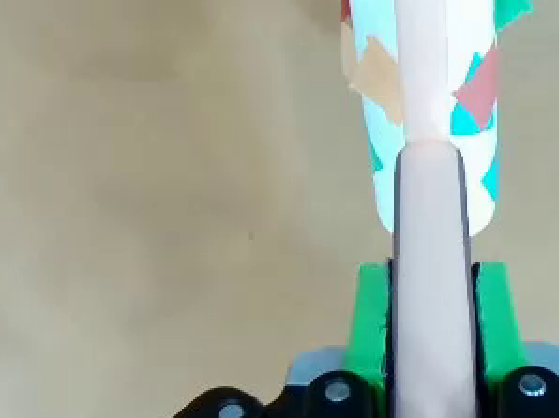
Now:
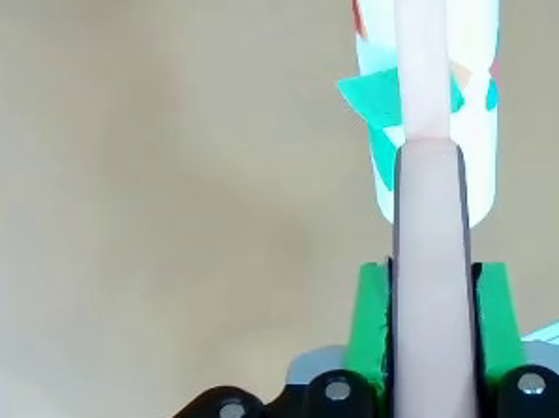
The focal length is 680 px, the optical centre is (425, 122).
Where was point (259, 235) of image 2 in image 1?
hidden
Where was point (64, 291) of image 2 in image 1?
hidden
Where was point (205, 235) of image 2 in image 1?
hidden
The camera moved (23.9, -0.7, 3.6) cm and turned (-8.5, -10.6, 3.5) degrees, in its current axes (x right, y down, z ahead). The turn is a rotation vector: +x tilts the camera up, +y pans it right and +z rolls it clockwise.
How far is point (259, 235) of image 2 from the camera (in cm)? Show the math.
Match in image 1: hidden, so can't triangulate
Depth ≈ 40.9 cm
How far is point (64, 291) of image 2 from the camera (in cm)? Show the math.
Match in image 1: hidden, so can't triangulate
Depth ≈ 38.8 cm
